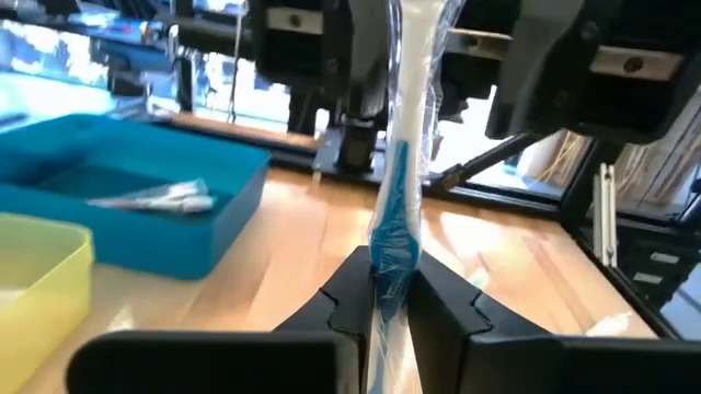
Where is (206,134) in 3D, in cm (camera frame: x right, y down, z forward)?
(-25.1, -11.3, 60.1)

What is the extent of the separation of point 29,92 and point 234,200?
3.611 metres

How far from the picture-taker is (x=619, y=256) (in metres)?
0.584

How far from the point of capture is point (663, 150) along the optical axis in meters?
2.951

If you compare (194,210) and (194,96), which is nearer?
(194,210)

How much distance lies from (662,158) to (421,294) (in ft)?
12.837

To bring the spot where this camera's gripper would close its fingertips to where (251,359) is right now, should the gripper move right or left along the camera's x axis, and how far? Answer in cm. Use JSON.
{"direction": "left", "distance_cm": 2.0}

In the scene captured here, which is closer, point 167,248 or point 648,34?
point 648,34

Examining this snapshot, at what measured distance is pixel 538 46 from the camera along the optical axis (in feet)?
0.355

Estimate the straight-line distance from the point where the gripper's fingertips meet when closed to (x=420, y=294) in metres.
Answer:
0.026

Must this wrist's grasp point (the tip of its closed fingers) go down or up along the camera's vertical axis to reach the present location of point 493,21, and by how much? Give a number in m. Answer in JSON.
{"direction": "up", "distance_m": 0.094}

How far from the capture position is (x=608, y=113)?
0.150 m

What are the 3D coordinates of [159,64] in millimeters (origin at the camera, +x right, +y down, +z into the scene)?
(-1340, -942, 2424)

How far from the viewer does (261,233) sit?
405 mm

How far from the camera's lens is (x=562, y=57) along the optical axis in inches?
5.07

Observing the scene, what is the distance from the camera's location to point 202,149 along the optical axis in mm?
454

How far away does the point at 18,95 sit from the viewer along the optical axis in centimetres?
272.4

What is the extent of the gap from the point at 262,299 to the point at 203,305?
0.050m

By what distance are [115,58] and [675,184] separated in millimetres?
4567

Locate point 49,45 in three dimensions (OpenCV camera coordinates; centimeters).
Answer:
(-259.2, -132.5, 299.4)

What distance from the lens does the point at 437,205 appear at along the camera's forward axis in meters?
0.556

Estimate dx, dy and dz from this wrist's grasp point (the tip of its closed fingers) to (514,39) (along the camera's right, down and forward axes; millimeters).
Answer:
(40, -69, 0)

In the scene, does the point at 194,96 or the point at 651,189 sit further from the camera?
the point at 651,189

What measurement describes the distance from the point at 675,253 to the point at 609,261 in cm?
19.8

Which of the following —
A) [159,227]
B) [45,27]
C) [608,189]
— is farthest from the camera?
[45,27]

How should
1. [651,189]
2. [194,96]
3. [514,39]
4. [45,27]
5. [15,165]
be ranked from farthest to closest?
[651,189], [194,96], [45,27], [15,165], [514,39]

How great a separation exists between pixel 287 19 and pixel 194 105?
6.921ft
